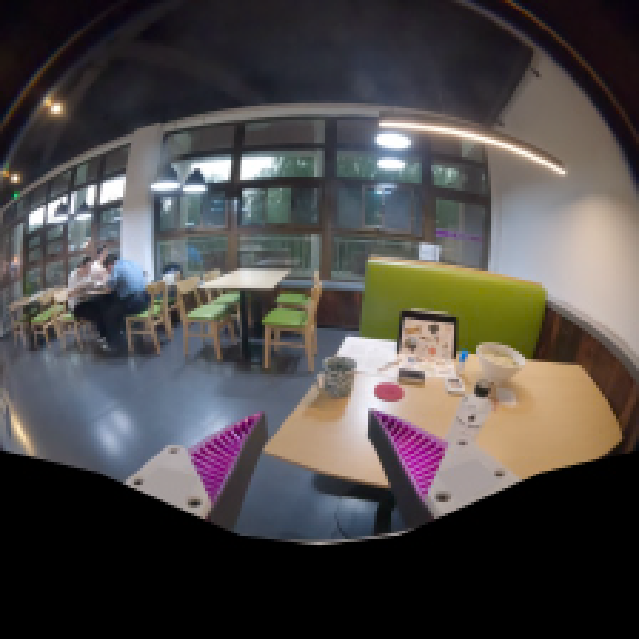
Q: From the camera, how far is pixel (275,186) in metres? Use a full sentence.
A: The range from the camera to pixel (275,186) is 3.08 meters.
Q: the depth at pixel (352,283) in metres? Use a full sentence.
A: Pixel (352,283) is at a depth of 3.22 meters.
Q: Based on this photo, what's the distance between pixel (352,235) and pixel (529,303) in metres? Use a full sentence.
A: The distance from pixel (352,235) to pixel (529,303) is 2.44 meters.
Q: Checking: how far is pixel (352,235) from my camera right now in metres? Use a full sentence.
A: Relative to the camera, pixel (352,235) sits at a depth of 3.19 meters.
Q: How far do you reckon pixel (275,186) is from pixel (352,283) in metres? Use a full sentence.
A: The real-world distance between pixel (275,186) and pixel (352,283) is approximately 1.73 meters.
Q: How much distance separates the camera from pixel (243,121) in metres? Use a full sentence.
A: Relative to the camera, pixel (243,121) sits at a depth of 2.63 meters.
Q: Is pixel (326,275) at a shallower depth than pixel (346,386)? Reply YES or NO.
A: NO
